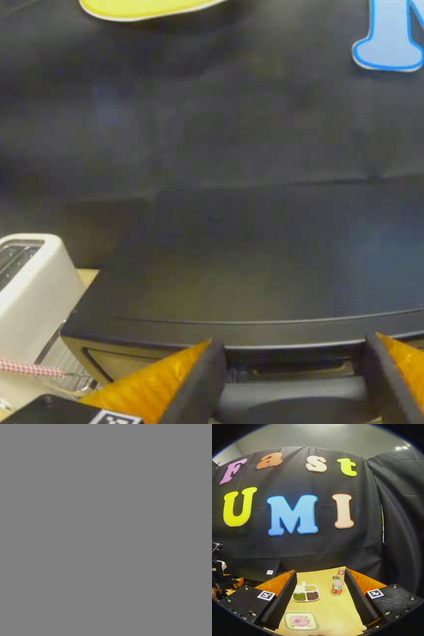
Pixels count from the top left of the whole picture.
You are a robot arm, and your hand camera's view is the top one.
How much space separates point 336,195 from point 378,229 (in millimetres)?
80

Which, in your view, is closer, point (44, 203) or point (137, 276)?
point (137, 276)

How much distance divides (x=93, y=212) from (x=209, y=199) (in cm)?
24.2

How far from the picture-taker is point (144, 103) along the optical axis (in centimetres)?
39.5

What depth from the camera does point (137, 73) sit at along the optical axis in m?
0.377

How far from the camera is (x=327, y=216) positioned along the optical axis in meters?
0.260

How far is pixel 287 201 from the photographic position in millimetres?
298

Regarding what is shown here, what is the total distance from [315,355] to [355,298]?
48mm

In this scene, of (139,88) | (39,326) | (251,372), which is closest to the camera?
(251,372)

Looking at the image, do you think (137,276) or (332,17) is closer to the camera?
(137,276)

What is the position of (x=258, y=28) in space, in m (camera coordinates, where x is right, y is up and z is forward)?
(0.045, 0.266, 0.334)

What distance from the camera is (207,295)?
18.5 cm

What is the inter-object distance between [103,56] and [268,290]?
1.308 ft

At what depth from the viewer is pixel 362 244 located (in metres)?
0.209

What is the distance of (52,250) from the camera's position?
340 millimetres

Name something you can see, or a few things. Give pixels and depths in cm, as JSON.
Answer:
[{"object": "oven handle", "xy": [292, 406], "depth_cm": 11.9}]

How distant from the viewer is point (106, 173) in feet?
1.461

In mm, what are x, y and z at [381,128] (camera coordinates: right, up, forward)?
(227, 131, 369)
